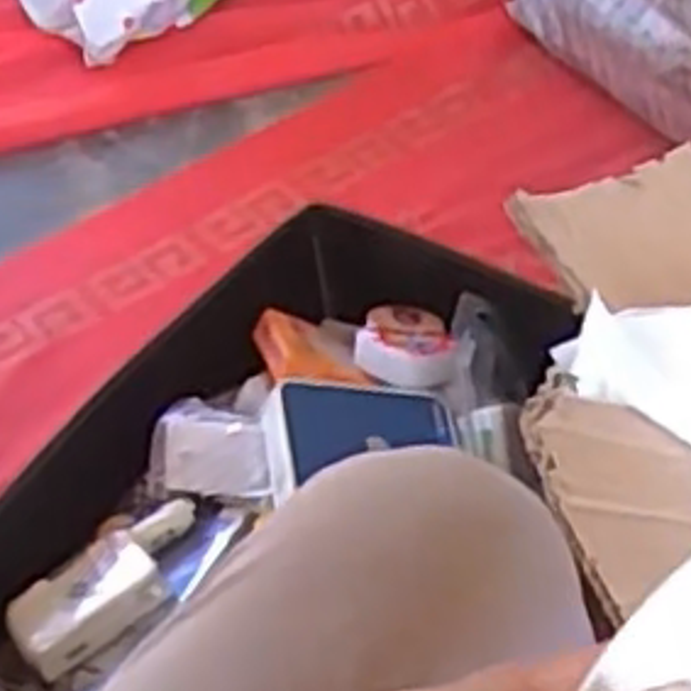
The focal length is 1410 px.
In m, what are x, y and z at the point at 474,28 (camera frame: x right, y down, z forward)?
(0.141, -0.345, 1.519)

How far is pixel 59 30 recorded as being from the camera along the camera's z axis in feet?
5.114

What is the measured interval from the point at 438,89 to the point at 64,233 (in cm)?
41.1

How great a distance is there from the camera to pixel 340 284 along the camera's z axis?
1.008 meters

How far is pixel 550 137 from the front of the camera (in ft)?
4.386

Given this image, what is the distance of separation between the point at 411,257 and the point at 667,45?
0.330 metres

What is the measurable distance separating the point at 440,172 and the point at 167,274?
10.69 inches

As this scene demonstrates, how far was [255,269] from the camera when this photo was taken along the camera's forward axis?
3.278ft

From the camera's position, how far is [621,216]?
2.430ft

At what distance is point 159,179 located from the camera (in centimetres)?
138.5

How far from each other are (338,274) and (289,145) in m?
0.409

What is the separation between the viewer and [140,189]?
4.484 feet

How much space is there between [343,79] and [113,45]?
24.5cm

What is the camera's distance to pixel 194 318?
1006 millimetres

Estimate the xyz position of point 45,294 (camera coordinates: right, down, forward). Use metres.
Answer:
(-0.270, -0.046, 1.264)

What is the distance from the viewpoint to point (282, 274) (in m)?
1.003

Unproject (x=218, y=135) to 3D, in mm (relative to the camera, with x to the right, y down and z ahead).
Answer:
(-129, -212, 1415)
